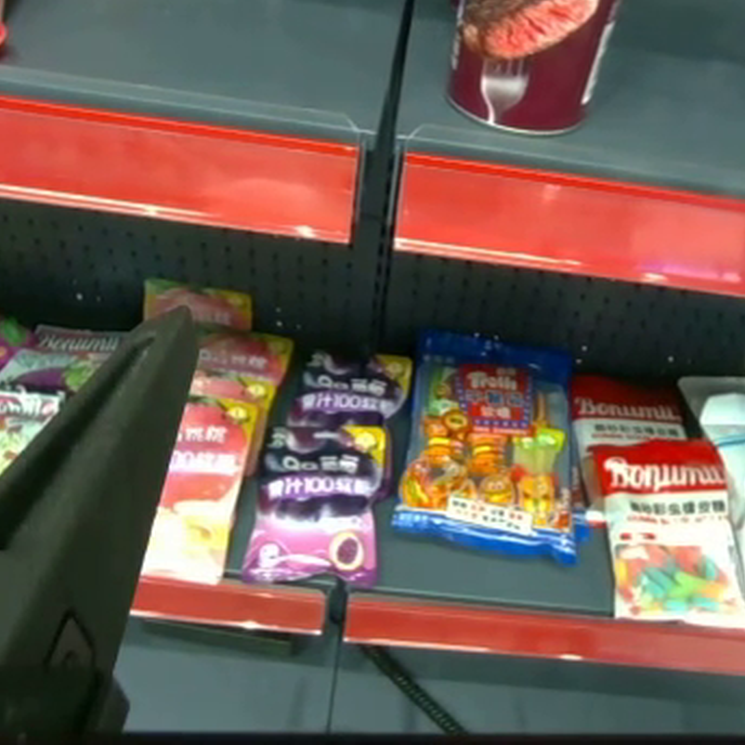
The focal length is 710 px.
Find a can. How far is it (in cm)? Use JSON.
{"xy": [538, 9], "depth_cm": 27.2}
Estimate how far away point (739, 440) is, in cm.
69.1
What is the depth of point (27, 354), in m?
0.714
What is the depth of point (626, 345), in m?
0.772
